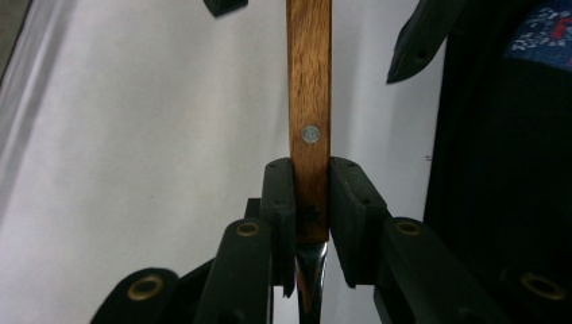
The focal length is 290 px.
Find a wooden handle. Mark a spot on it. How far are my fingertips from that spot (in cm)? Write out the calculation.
Where the fingertips would meet: at (310, 181), depth: about 11.4 cm
Wooden handle: at (315, 184), depth: about 8.7 cm
Ahead = object depth - fingertip depth = 8.7 - 11.4 = -2.7 cm
Right of the fingertips: about -0.1 cm
Down from the fingertips: about -0.1 cm
Distance = sqrt(ahead^2 + right^2 + down^2) = sqrt((-2.7)^2 + (-0.1)^2 + (-0.1)^2) = 2.7 cm
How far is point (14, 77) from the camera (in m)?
0.166
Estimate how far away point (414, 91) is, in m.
0.162
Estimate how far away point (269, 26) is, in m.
0.169
